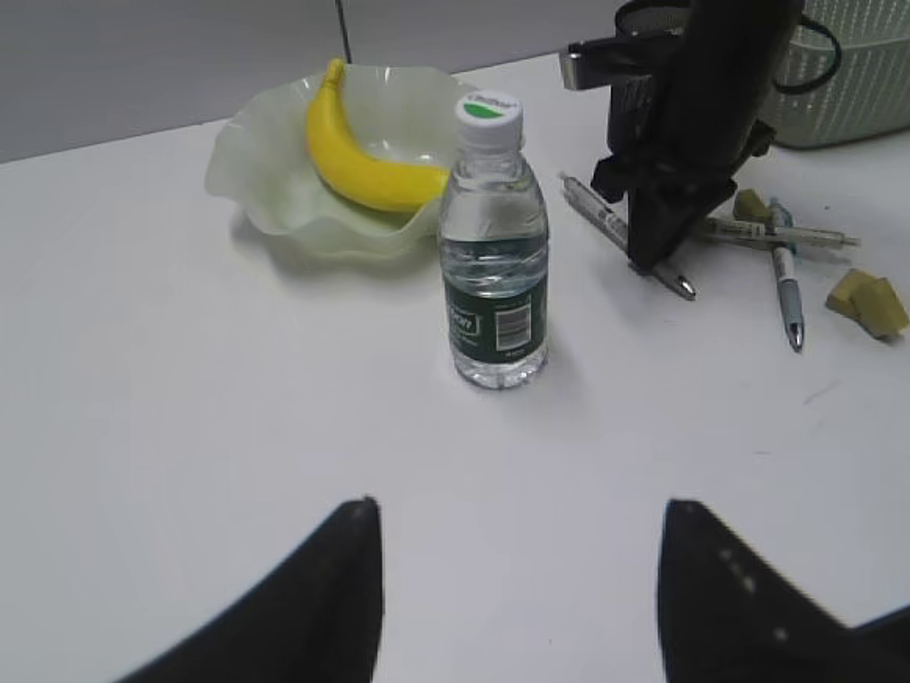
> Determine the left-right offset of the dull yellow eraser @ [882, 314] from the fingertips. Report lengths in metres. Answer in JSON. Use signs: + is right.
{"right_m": 0.220}
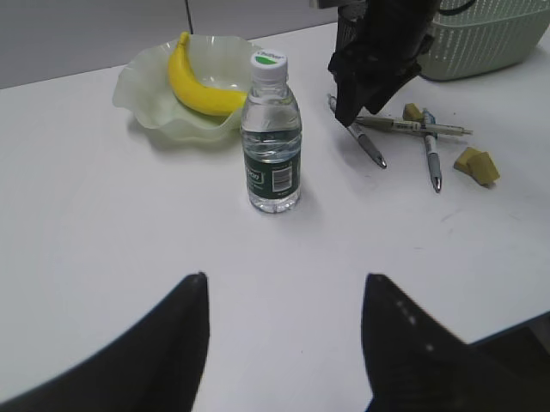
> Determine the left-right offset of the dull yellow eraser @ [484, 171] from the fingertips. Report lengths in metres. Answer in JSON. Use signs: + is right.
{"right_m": 0.220}
